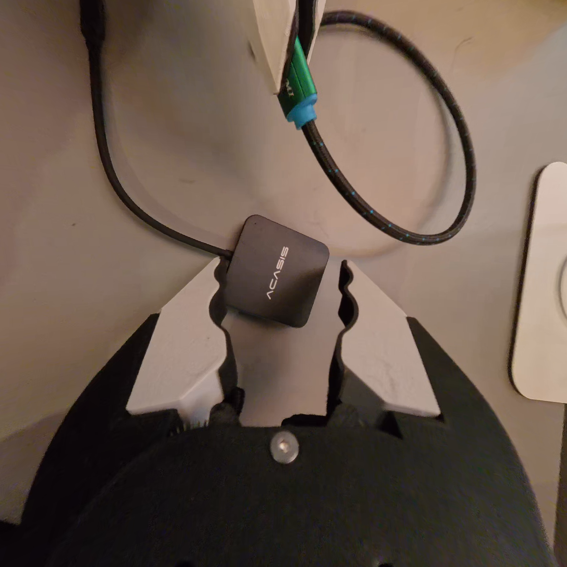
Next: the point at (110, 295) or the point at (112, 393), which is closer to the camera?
point at (112, 393)
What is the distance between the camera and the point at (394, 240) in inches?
8
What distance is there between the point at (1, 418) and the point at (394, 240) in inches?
11
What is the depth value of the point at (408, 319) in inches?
3
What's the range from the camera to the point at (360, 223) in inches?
7
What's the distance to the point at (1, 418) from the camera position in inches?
5
